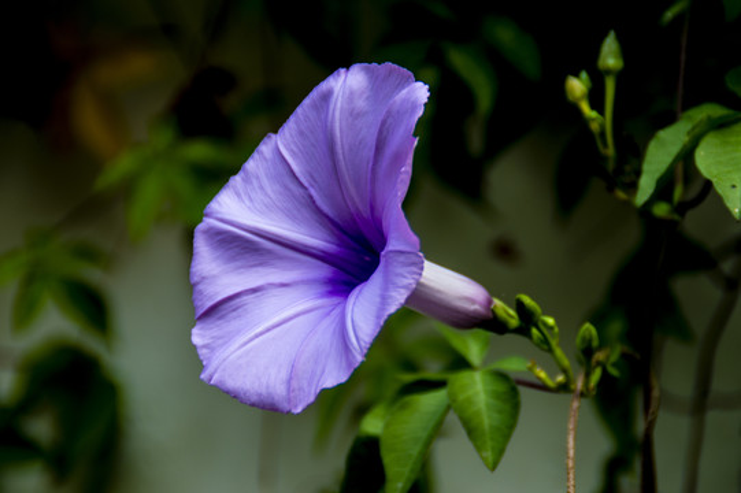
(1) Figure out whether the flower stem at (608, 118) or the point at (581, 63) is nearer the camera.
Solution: the flower stem at (608, 118)
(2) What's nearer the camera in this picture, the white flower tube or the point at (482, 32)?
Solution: the white flower tube
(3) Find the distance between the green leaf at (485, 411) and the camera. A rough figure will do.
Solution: approx. 0.24 m
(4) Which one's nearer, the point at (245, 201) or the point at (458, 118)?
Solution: the point at (245, 201)
